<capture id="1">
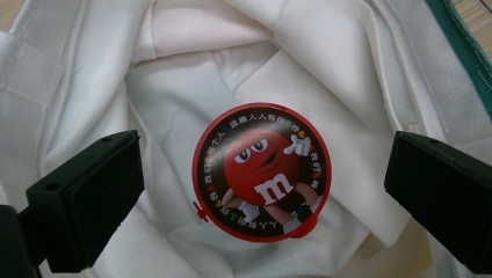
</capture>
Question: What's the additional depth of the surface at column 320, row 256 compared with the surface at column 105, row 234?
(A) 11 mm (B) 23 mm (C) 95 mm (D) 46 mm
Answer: C

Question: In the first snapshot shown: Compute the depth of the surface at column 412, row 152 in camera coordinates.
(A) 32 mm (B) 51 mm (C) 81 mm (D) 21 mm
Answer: C

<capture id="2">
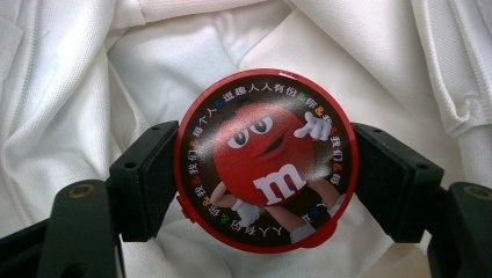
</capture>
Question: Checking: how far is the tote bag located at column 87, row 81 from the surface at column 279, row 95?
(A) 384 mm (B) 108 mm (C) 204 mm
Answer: B

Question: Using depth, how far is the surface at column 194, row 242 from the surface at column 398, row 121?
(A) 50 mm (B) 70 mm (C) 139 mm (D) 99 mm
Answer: C

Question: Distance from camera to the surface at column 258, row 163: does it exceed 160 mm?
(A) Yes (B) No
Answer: B

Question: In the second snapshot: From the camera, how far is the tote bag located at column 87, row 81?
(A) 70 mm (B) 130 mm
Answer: B

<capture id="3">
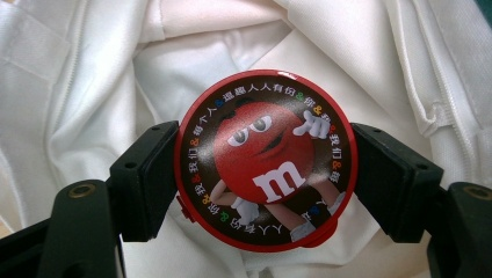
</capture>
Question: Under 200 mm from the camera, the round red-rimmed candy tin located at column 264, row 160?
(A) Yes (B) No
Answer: A

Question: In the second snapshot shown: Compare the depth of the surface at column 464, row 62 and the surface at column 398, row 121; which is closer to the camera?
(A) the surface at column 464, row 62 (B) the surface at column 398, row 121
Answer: A

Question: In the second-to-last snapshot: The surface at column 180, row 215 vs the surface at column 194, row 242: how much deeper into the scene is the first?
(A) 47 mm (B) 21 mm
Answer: B

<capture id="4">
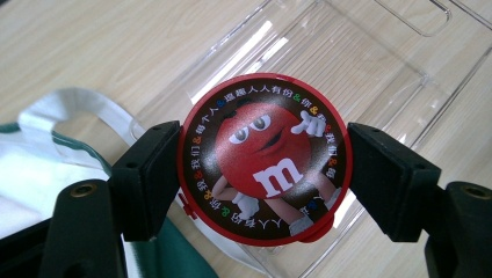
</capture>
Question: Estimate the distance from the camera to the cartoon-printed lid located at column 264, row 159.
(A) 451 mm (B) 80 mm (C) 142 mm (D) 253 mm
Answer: B

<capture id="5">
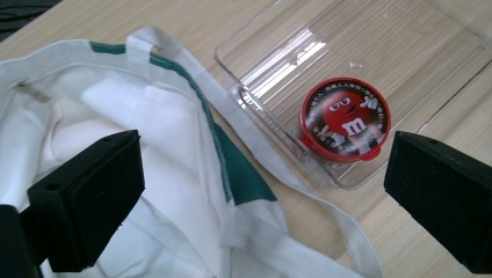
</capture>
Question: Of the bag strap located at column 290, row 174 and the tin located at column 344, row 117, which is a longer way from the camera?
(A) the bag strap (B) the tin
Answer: A

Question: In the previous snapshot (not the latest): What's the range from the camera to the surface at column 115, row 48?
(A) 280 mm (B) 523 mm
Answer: A

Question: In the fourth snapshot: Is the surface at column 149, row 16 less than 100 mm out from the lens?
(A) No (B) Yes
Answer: A

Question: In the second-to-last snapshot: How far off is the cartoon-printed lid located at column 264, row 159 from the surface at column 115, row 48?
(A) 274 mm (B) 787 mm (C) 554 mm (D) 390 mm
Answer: A

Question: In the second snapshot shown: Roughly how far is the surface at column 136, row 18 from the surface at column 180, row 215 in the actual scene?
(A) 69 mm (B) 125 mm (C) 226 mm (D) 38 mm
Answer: B

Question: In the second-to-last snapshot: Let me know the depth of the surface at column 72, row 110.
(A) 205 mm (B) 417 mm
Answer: A

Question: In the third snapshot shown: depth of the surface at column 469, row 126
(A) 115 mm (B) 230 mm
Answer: A

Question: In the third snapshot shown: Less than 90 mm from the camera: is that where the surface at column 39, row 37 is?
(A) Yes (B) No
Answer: B

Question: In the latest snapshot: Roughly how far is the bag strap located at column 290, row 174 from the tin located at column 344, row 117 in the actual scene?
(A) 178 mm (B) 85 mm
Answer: B

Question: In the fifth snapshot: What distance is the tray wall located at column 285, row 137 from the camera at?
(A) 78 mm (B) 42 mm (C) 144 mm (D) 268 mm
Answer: D

